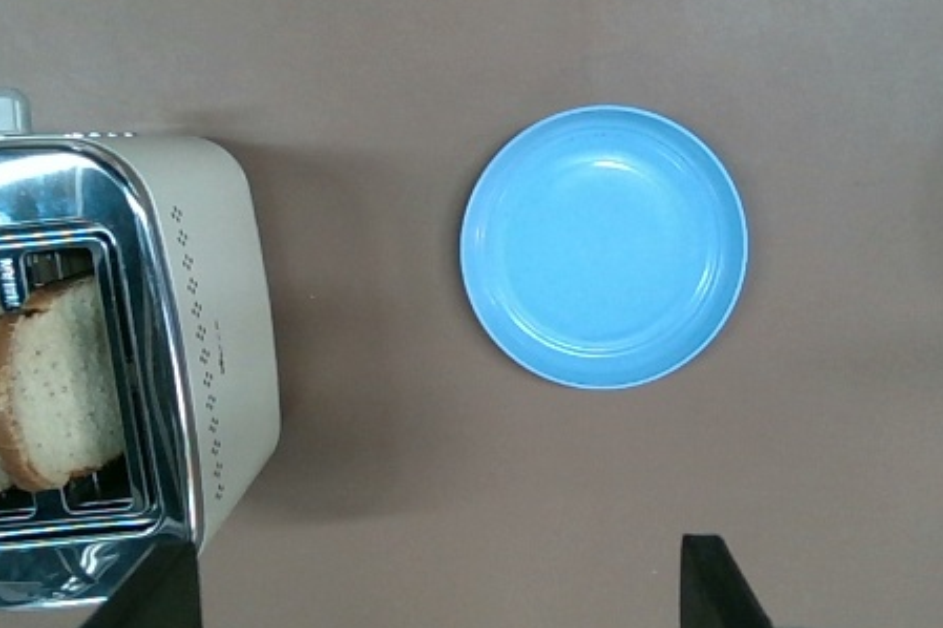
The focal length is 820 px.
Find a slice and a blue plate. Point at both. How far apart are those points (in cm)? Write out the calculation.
Slice: pixel (53, 406), depth ≈ 39.8 cm
Blue plate: pixel (603, 227), depth ≈ 57.4 cm
Offset in the image plane ≈ 30.8 cm
Depth offset = 57.4 - 39.8 = 17.6 cm
Total distance = sqrt(offset in the image plane^2 + depth offset^2) = sqrt(30.8^2 + 17.6^2) = 35.5 cm
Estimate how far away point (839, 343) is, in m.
0.59
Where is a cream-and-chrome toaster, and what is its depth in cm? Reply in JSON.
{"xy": [15, 211], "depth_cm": 39.9}
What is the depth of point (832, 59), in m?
0.57
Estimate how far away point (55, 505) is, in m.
0.43
